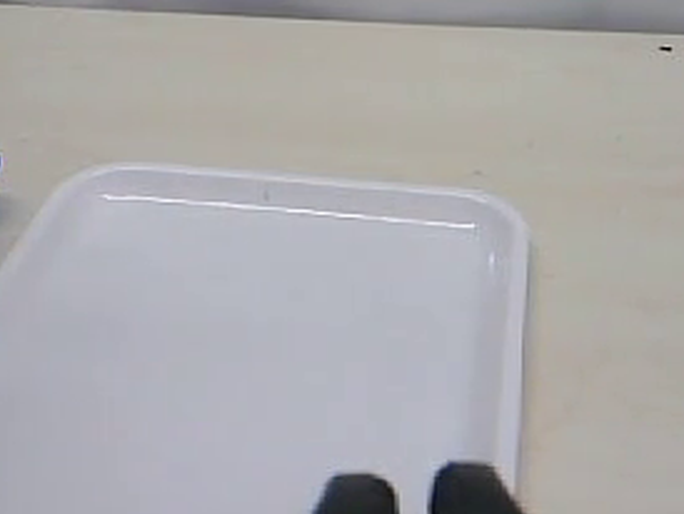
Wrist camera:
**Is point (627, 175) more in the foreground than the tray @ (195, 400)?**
no

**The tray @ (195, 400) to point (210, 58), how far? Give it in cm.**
29 centimeters

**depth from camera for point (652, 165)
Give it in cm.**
57 centimeters

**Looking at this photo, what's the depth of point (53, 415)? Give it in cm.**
41 centimeters

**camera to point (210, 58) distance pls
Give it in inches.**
26 inches

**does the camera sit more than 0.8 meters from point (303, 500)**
no

